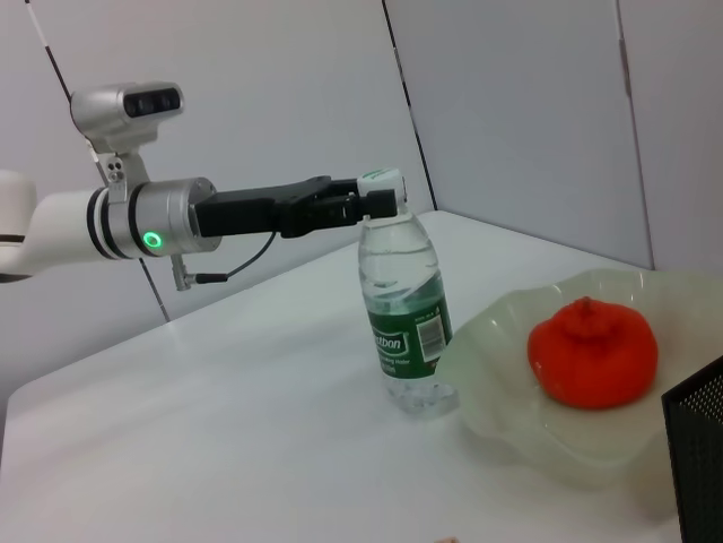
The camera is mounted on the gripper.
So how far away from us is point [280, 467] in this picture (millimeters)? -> 520 millimeters
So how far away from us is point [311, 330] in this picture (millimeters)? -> 730 millimeters
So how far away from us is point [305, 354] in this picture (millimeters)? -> 682 millimeters
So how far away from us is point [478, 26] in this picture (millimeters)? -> 723 millimeters
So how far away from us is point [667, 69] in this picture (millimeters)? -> 526 millimeters
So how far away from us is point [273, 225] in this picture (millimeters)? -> 477 millimeters
